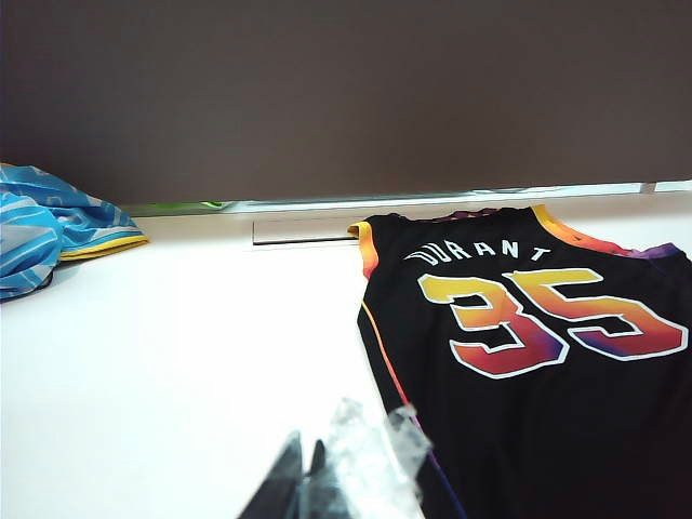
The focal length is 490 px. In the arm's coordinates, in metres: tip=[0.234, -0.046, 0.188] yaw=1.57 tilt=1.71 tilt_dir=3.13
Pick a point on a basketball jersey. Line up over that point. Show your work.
Basketball jersey: at (541, 358)
Spot straight below the gripper: below the picture
Error right in the picture ≈ 0.160 m
Error up in the picture ≈ 0.276 m
Picture right, in the arm's axes = (cos(yaw), sin(yaw)) = (cos(1.57), sin(1.57)) = (0.001, 1.000)
Picture up, in the arm's axes = (-sin(yaw), cos(yaw)) = (-1.000, 0.001)
Move = error right × picture right + error up × picture up = 0.160 × (0.001, 1.000) + 0.276 × (-1.000, 0.001) = (-0.276, 0.160) m
Target = tip + move = (0.234, -0.046) + (-0.276, 0.160) = (-0.042, 0.114) m
Distance to move = √((-0.276)² + 0.160²) = 0.319 m
Lined up before the move (within 0.02 m)? 0.319 ≥ 0.02, so no
